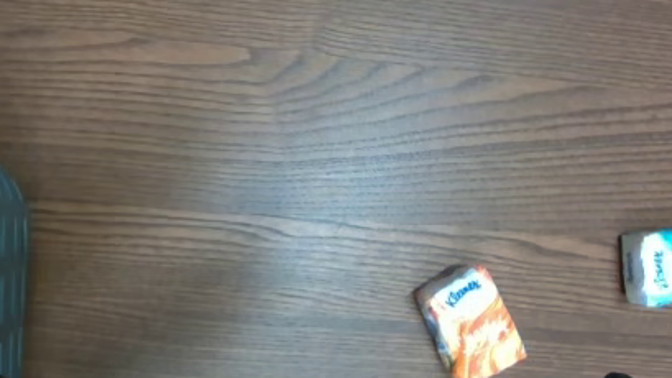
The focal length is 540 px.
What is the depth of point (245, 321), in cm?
39.2
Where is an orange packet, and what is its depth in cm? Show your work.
Position in the image: (472, 327)
Endpoints: (444, 273), (494, 373)
Span in the image = √((494 - 444)² + (373 - 273)²) = 112 px
True span ≈ 7.8 cm
Distance = focal length · true span / span in the image = 540 · 7.8 / 112 = 37.6 cm
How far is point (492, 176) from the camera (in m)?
0.409
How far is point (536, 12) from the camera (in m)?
0.415
